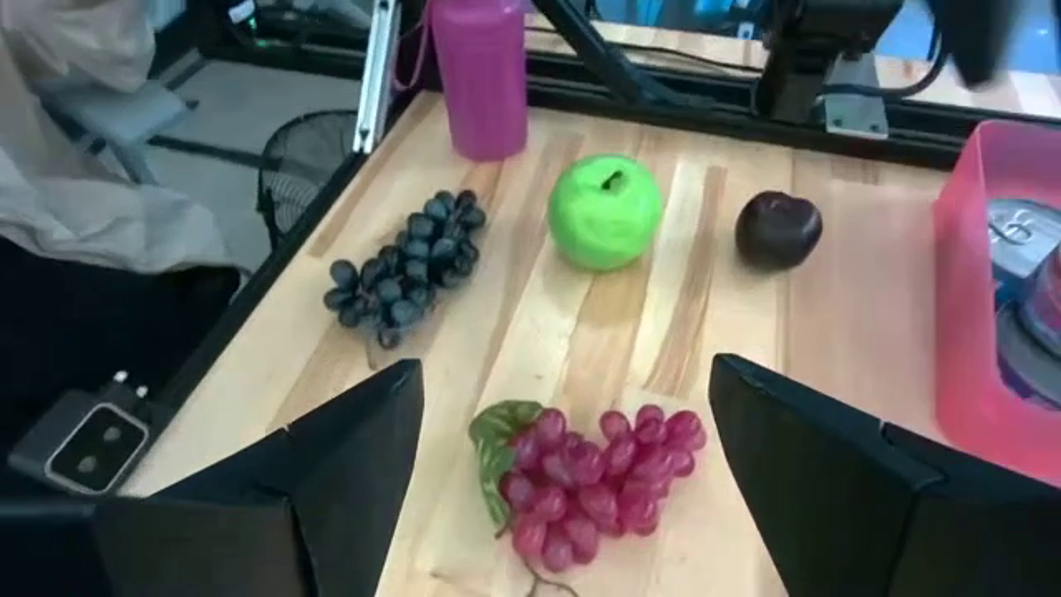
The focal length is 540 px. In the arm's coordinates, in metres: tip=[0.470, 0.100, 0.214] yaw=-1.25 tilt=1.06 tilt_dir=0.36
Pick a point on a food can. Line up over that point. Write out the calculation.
Food can: pixel (1030, 365)
Spot straight below the gripper: below the picture
Error right in the picture ≈ 0.271 m
Error up in the picture ≈ 0.114 m
Picture right, in the arm's axes = (cos(yaw), sin(yaw)) = (cos(-1.25), sin(-1.25)) = (0.315, -0.949)
Picture up, in the arm's axes = (-sin(yaw), cos(yaw)) = (0.949, 0.315)
Move = error right * picture right + error up * picture up = 0.271 * (0.315, -0.949) + 0.114 * (0.949, 0.315) = (0.194, -0.221) m
Goal = tip + move = (0.470, 0.100) + (0.194, -0.221) = (0.664, -0.121) m
Distance to move = sqrt(0.194^2 + (-0.221)^2) = 0.294 m
Lined up already (within 0.02 m)? 0.294 >= 0.02, so no
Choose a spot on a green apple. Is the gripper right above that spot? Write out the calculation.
Green apple: pixel (605, 206)
Spot straight below the gripper: below the picture
Error right in the picture ≈ 0.030 m
Error up in the picture ≈ 0.221 m
Picture right, in the arm's axes = (cos(yaw), sin(yaw)) = (cos(-1.25), sin(-1.25)) = (0.315, -0.949)
Picture up, in the arm's axes = (-sin(yaw), cos(yaw)) = (0.949, 0.315)
Move = error right * picture right + error up * picture up = 0.030 * (0.315, -0.949) + 0.221 * (0.949, 0.315) = (0.219, 0.041) m
Goal = tip + move = (0.470, 0.100) + (0.219, 0.041) = (0.689, 0.141) m
Distance to move = sqrt(0.219^2 + 0.041^2) = 0.223 m
Lined up (within 0.02 m)? 0.223 >= 0.02, so no
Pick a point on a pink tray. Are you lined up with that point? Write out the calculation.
Pink tray: pixel (997, 425)
Spot straight below the gripper: below the picture
Error right in the picture ≈ 0.229 m
Error up in the picture ≈ 0.076 m
Picture right, in the arm's axes = (cos(yaw), sin(yaw)) = (cos(-1.25), sin(-1.25)) = (0.315, -0.949)
Picture up, in the arm's axes = (-sin(yaw), cos(yaw)) = (0.949, 0.315)
Move = error right * picture right + error up * picture up = 0.229 * (0.315, -0.949) + 0.076 * (0.949, 0.315) = (0.144, -0.193) m
Goal = tip + move = (0.470, 0.100) + (0.144, -0.193) = (0.614, -0.093) m
Distance to move = sqrt(0.144^2 + (-0.193)^2) = 0.241 m
Lined up (within 0.02 m)? 0.241 >= 0.02, so no
